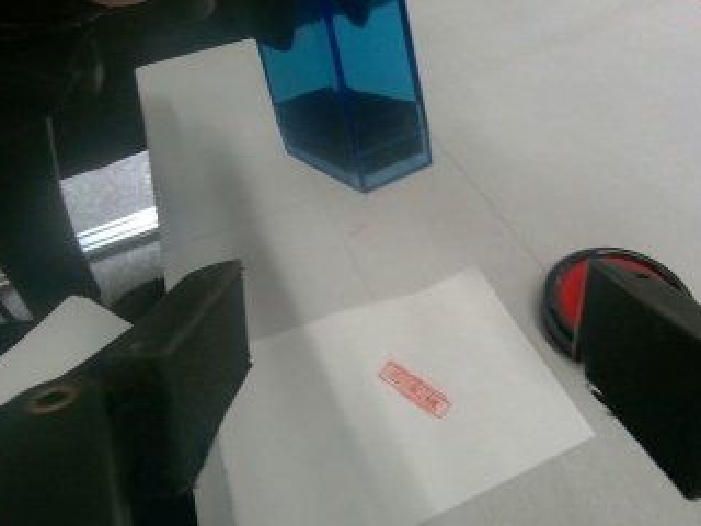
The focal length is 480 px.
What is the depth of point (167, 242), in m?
0.301
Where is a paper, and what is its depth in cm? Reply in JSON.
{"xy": [404, 406], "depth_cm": 21.7}
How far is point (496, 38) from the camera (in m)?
0.416
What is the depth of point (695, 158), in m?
0.299
